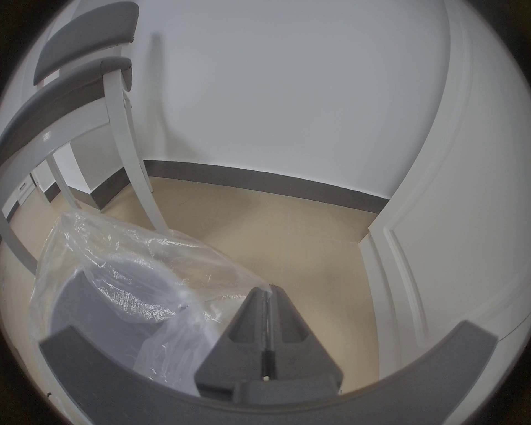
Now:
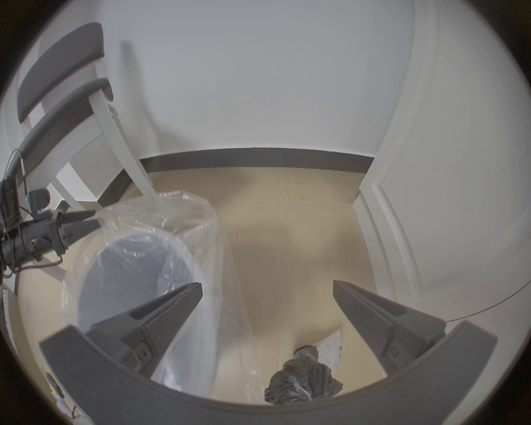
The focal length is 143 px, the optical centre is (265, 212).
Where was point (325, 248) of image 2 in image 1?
[330, 289]
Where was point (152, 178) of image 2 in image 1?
[153, 183]
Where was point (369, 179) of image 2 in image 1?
[380, 222]
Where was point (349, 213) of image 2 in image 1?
[355, 253]
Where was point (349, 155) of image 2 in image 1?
[358, 193]
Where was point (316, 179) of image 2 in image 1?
[323, 214]
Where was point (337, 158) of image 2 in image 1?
[346, 195]
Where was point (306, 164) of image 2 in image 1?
[315, 196]
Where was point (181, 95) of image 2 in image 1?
[202, 103]
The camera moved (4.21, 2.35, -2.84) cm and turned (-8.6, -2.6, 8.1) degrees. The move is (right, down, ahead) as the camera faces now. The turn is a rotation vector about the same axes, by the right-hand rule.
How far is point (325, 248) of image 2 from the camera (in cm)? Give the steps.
Match in image 1: (330, 289)
Lens distortion: too large to triangulate
Depth by eye ≈ 38.3 cm
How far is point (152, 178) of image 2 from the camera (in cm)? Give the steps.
Match in image 1: (153, 183)
Lens distortion: too large to triangulate
Depth by eye ≈ 60.4 cm
